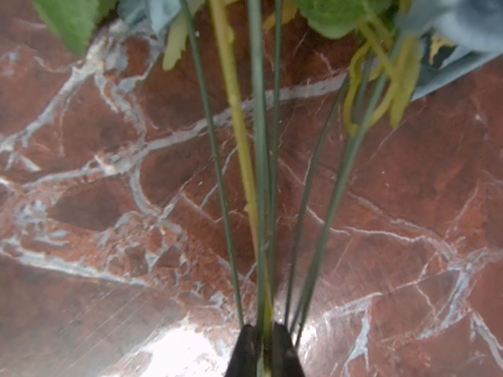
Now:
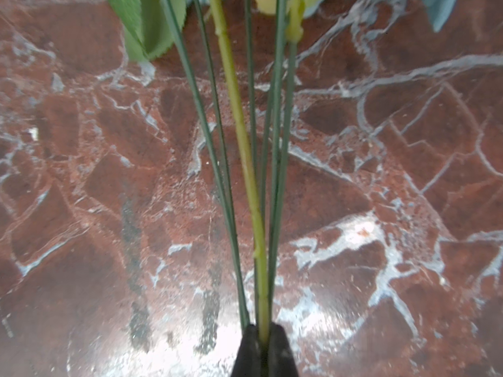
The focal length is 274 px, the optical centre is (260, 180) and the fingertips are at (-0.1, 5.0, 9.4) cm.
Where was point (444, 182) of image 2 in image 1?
[274, 257]
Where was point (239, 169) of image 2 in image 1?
out of view
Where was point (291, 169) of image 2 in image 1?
[55, 290]
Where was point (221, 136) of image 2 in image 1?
out of view
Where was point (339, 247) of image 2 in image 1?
out of view
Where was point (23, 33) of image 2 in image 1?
out of view
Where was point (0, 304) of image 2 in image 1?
out of view
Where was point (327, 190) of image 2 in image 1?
[115, 306]
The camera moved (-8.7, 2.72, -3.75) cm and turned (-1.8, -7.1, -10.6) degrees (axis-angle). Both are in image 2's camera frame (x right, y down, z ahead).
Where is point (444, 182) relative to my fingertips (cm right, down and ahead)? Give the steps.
Match in image 1: (274, 257)
Lens distortion: small
Corrected for the turn = (274, 257) rotated by (1.8, 7.1, 10.6) degrees = (294, 253)
Disparity in x = 294 - 444 = -150 px
Pixels from centre = 294 - 260 = 34 px
Depth = (focal length * move right - pixels from centre * move ahead) / disparity = (274 * (-8.7) - 34 * (-3.75)) / (-150) = (-2383.8 - (-127.5)) / (-150) = -2256.3 / (-150) = 15.0 cm
Right of the camera = (x - centre x) * depth / focal length = (444 - 260) * 15.0 / 274 = 10.1 cm
Down from the camera = (y - centre y) * depth / focal length = (182 - 180) * 15.0 / 274 = 0.1 cm
From the fingertips = (right, down, depth) - fingertips = (10.1, 0.1, 15.0) - (-0.1, 5.0, 9.4) = (10.2, -4.9, 5.6) cm
Between the fingers? no
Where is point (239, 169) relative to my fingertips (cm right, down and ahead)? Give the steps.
Match in image 1: out of view, so can't triangulate
Depth: about 15.2 cm
Right of the camera = (x - centre x) * depth / focal length = (239 - 260) * 15.2 / 274 = -1.2 cm
Down from the camera = (y - centre y) * depth / focal length = (169 - 180) * 15.2 / 274 = -0.6 cm
From the fingertips = (right, down, depth) - fingertips = (-1.2, -0.6, 15.2) - (-0.1, 5.0, 9.4) = (-1.1, -5.6, 5.8) cm
Between the fingers? no
